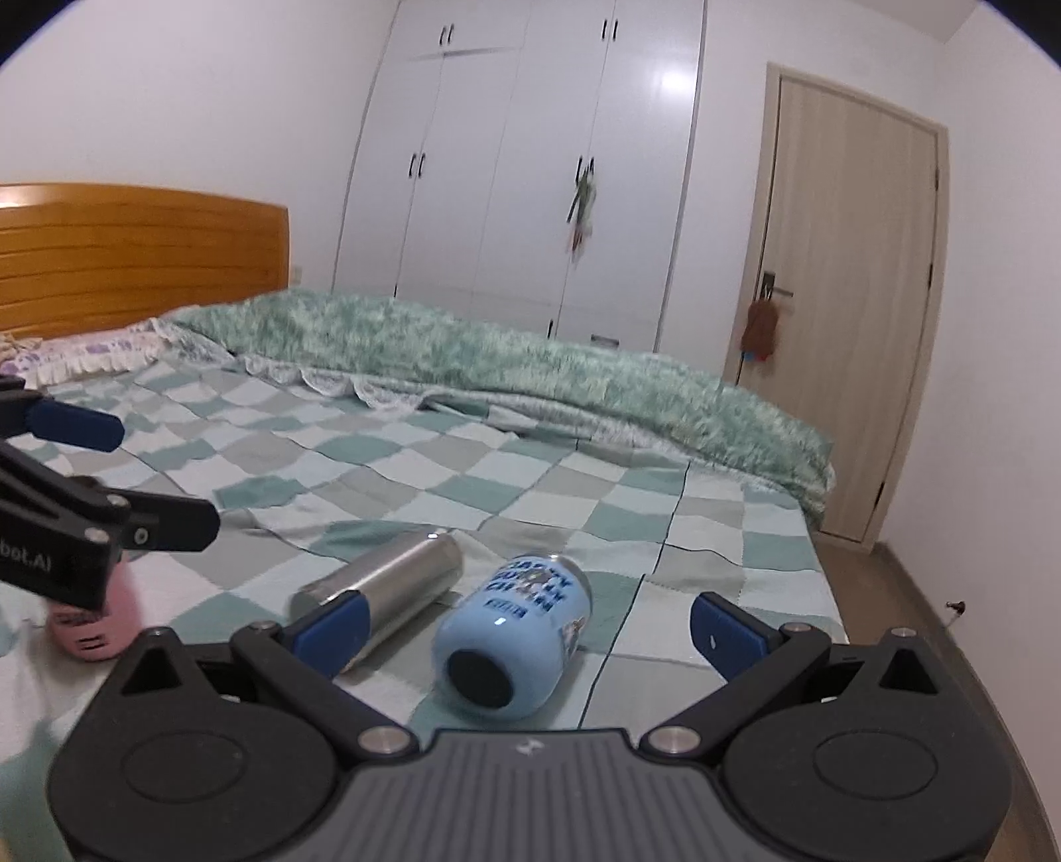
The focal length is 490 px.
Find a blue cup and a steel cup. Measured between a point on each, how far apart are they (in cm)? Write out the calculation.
Blue cup: at (514, 637), depth ≈ 27.5 cm
Steel cup: at (388, 597), depth ≈ 32.0 cm
Gap across the image ≈ 8.9 cm
Depth gap = 32.0 - 27.5 = 4.5 cm
Straight-line distance = √(gap across the image² + depth gap²) = √(8.9² + 4.5²) = 10.0 cm
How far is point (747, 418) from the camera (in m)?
0.927
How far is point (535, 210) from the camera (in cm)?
198.2
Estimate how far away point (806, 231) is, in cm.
165.8
